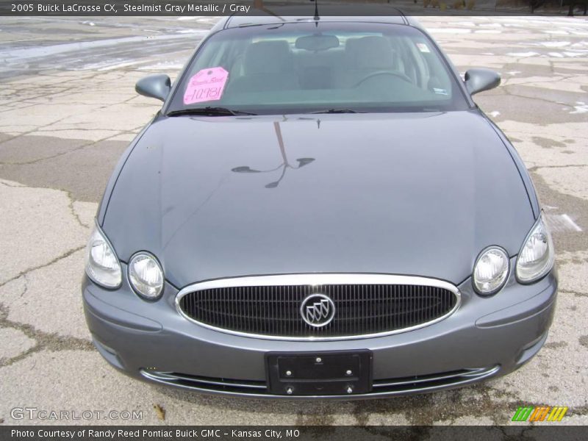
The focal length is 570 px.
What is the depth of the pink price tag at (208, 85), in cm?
319.9
